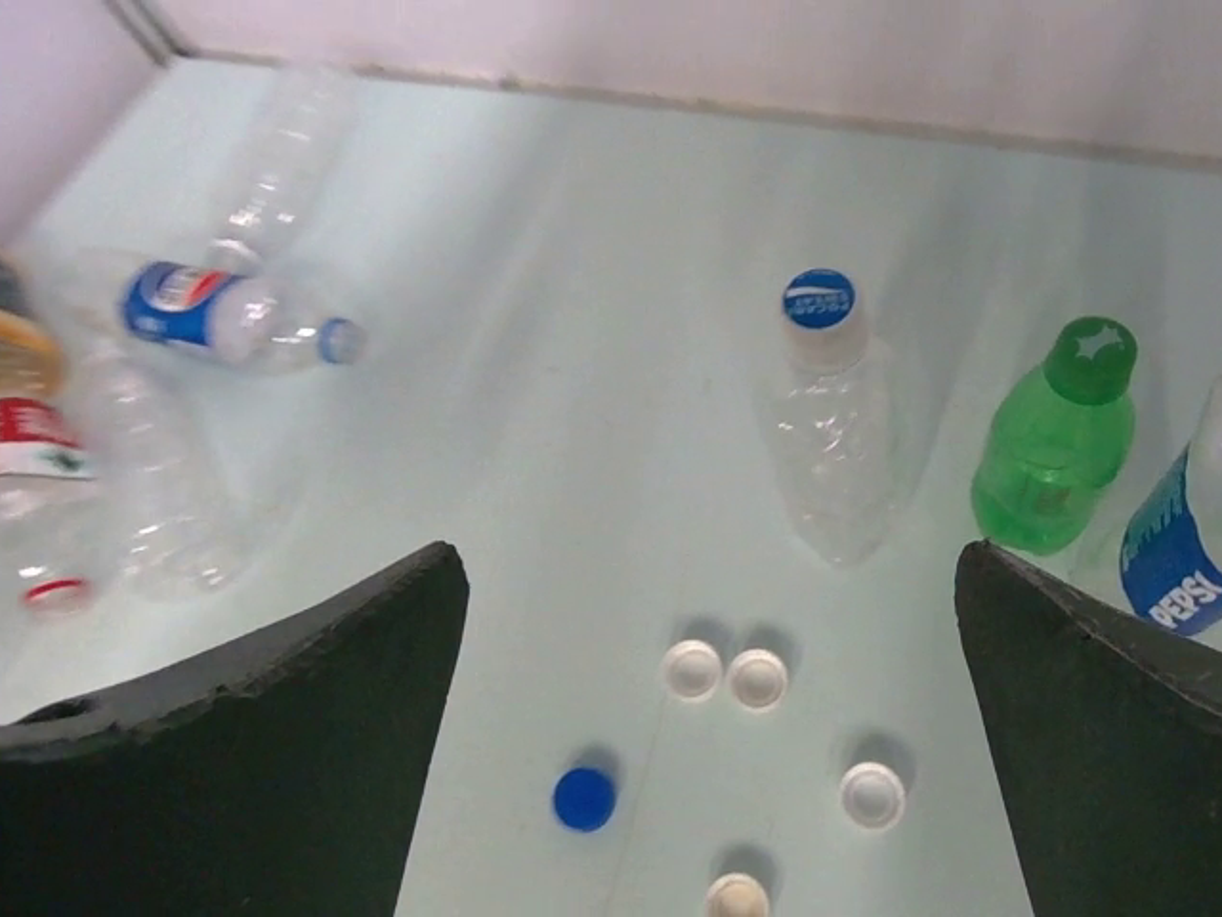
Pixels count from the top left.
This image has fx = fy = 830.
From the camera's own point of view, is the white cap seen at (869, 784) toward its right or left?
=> Right
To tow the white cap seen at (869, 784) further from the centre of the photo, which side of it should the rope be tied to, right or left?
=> Right
